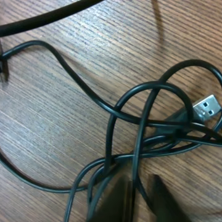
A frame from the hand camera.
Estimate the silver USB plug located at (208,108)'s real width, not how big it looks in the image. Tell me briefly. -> About 1.5 cm, judging by the image.
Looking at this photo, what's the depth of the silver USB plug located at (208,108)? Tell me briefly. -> About 11.3 cm.
